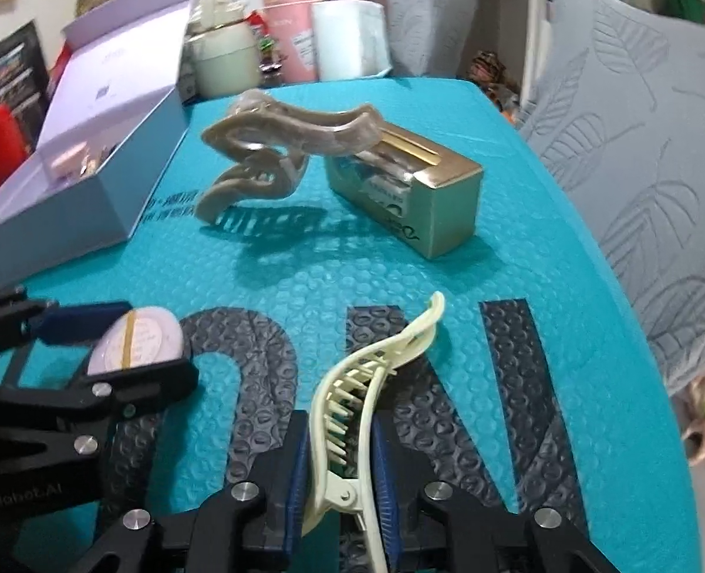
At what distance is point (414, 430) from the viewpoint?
0.399ft

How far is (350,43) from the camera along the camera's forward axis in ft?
1.262

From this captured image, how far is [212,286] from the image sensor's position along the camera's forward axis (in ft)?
0.593

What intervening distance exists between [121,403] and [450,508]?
10.5cm

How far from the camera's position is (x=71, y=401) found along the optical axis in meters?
0.081

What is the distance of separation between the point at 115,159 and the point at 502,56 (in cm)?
246.9

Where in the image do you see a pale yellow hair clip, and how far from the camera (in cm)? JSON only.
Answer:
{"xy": [363, 394], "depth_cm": 12.4}

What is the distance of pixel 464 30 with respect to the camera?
49.2cm

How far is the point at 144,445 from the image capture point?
0.396 feet

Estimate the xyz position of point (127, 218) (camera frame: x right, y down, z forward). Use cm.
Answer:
(-16.1, -5.3, 22.3)

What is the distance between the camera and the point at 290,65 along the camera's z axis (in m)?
0.426

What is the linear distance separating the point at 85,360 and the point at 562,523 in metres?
0.213

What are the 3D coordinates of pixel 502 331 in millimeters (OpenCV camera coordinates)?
(66, 18, 148)

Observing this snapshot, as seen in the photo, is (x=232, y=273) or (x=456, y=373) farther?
(x=232, y=273)

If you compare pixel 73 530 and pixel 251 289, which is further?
pixel 251 289

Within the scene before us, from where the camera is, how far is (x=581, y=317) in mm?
147

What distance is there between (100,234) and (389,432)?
0.780ft

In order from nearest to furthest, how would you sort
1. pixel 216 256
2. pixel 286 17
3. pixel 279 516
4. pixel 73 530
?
pixel 279 516, pixel 73 530, pixel 216 256, pixel 286 17
